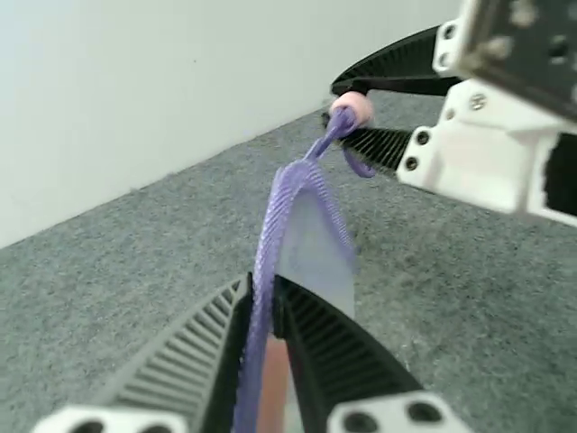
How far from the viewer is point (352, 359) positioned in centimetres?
9.3

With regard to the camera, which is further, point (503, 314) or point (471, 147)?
point (503, 314)

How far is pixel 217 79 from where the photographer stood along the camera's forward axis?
0.51 meters

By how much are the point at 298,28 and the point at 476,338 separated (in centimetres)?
42.3

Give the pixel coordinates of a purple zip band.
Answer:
(288, 207)

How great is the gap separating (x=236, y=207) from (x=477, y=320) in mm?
237

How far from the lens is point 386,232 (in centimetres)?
38.0

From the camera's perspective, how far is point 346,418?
0.241 ft

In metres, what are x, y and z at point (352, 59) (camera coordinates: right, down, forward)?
(0.106, -0.229, 0.613)

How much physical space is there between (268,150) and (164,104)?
0.430 feet

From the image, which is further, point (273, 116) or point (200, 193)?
point (273, 116)

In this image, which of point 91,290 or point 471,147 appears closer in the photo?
point 471,147

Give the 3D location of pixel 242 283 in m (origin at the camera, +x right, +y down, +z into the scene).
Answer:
(-0.012, 0.021, 0.125)

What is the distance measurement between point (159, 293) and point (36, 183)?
7.90 inches

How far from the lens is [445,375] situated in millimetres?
284

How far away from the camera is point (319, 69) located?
0.58m

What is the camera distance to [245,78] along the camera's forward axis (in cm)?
52.2

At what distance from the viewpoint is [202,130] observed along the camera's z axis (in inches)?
20.09
